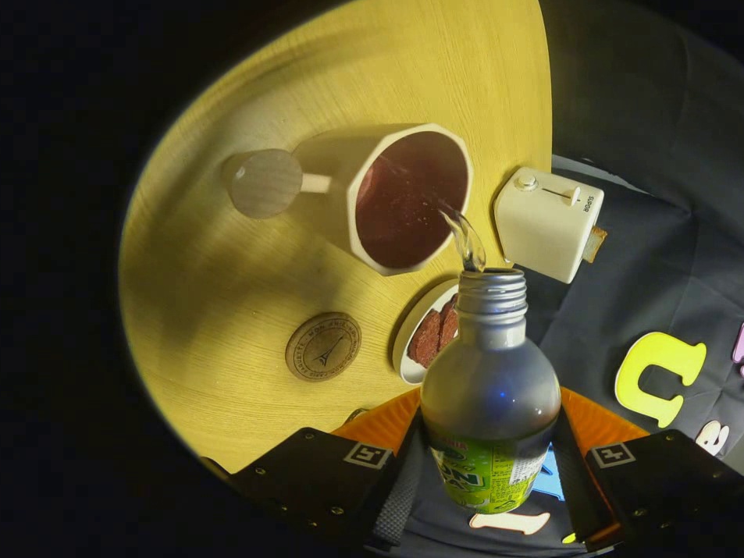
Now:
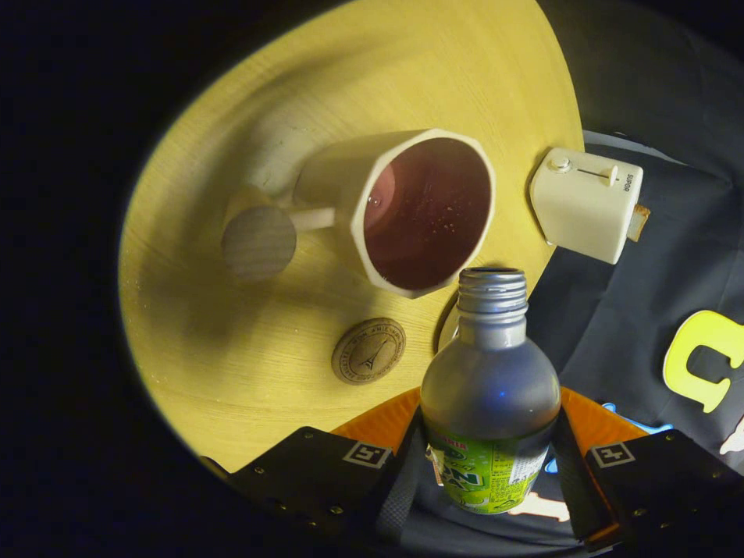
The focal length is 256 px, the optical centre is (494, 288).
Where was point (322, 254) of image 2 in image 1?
[294, 237]
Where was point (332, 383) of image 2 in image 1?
[283, 376]
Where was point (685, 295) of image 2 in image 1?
[636, 317]
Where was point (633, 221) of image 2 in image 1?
[589, 242]
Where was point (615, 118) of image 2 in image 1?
[584, 144]
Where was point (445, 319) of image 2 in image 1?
[402, 323]
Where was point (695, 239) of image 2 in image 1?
[650, 264]
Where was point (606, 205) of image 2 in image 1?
[565, 224]
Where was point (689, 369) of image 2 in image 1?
[641, 387]
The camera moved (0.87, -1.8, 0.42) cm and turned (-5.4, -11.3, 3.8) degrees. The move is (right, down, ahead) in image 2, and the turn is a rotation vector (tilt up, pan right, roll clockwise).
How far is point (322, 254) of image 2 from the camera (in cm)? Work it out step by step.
Match in image 1: (294, 237)
Lens distortion: too large to triangulate
Depth ≈ 14.4 cm
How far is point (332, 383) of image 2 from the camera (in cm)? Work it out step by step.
Match in image 1: (283, 376)
Lens distortion: too large to triangulate
Depth ≈ 18.5 cm
